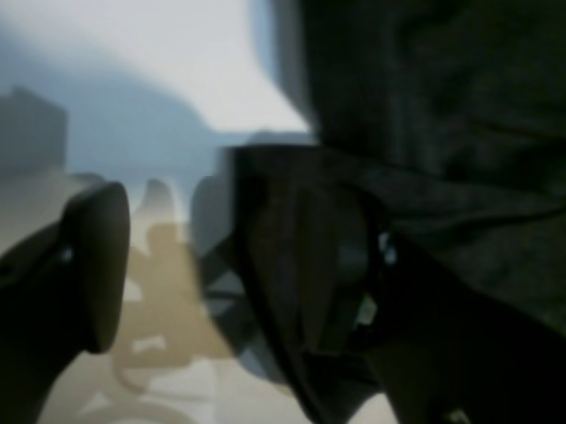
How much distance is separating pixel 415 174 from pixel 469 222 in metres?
0.024

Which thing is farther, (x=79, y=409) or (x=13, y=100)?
(x=79, y=409)

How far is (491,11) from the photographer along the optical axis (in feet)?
0.444

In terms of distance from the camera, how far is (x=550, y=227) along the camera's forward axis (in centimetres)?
15.8

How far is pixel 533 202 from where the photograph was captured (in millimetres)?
155

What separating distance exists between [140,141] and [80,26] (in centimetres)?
3.8

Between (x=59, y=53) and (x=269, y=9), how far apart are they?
0.064 m

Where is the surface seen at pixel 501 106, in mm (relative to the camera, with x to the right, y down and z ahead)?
(71, -34, 146)

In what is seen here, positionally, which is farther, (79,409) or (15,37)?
(79,409)

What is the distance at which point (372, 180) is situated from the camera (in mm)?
132

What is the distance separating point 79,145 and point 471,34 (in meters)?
0.129

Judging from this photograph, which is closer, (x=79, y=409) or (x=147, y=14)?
(x=147, y=14)

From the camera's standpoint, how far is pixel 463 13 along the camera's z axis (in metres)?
0.134

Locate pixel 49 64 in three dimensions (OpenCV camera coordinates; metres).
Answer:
(-0.072, -0.045, 0.115)

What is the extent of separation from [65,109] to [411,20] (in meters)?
0.111

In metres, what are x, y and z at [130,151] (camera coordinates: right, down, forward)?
(-0.051, -0.020, 0.128)

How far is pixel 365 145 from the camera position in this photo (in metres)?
0.135

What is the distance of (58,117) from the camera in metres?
0.120

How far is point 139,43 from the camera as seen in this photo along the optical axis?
4.65 inches

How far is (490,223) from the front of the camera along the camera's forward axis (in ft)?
0.468
